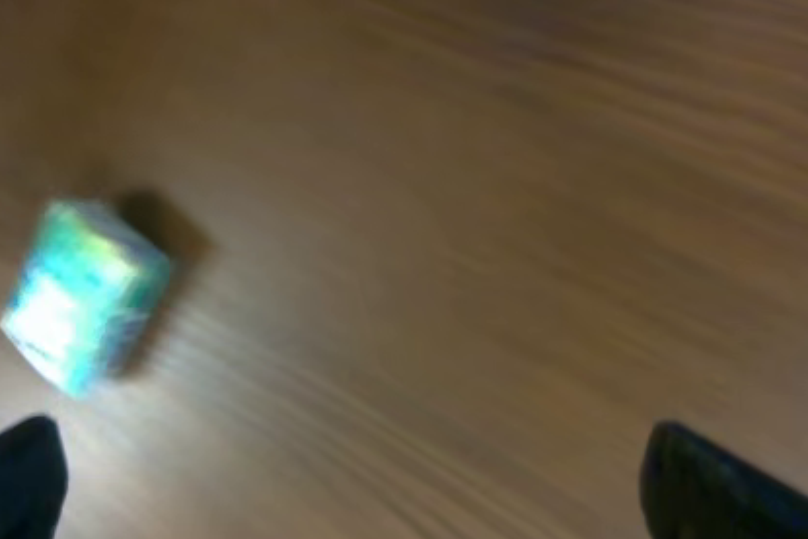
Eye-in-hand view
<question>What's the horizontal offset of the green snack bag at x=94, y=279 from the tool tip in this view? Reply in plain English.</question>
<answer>The lateral move that lines the hand up with the green snack bag is 11.0cm to the left.</answer>
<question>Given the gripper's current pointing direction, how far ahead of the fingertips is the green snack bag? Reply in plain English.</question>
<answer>The fingertips would draw even with the green snack bag after a forward move of 16.1cm.</answer>
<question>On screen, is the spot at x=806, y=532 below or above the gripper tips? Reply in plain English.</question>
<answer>In the picture, the spot at x=806, y=532 is below the gripper tips.</answer>
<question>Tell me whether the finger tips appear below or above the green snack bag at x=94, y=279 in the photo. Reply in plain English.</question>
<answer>The finger tips appear below the green snack bag at x=94, y=279 in the photo.</answer>
